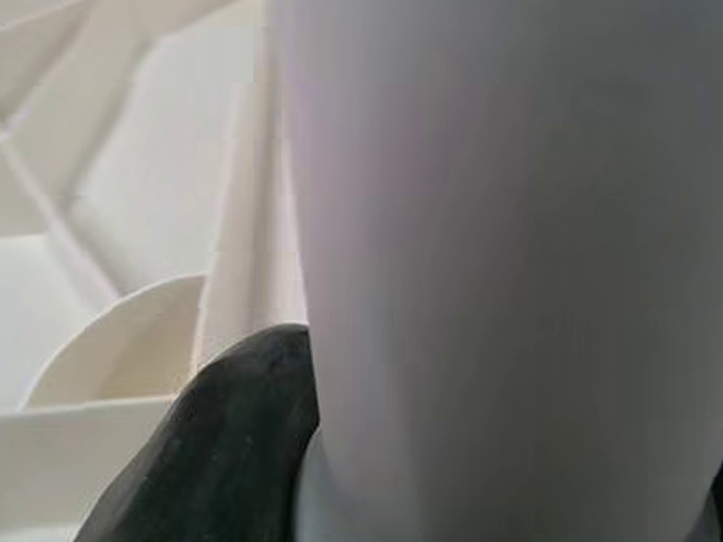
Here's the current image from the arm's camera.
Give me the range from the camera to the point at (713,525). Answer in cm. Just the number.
6.2

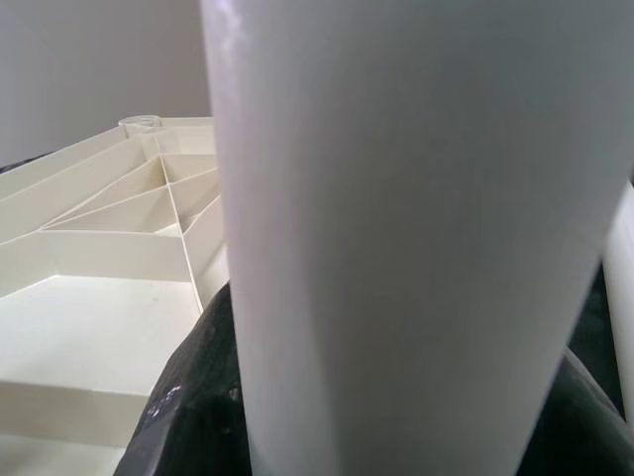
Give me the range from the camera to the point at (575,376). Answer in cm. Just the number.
6.4

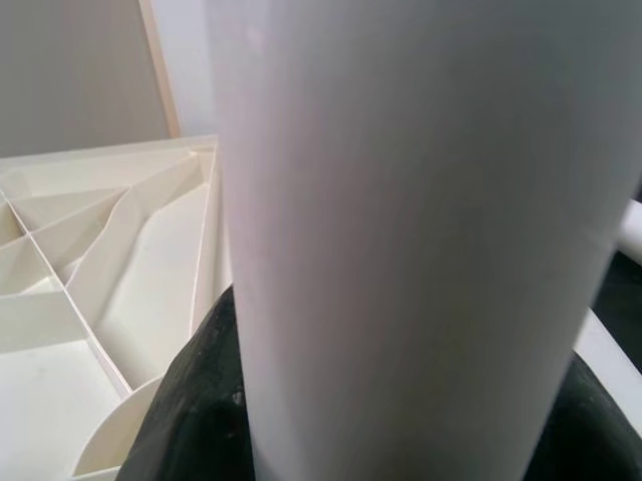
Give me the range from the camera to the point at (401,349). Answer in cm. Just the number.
5.5

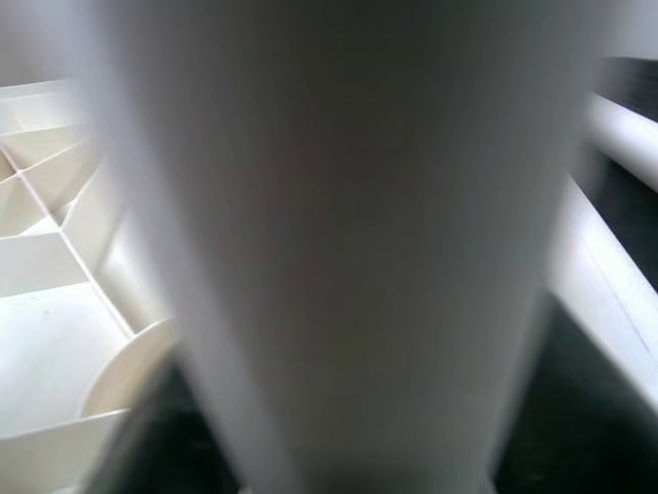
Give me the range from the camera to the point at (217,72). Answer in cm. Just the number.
4.4

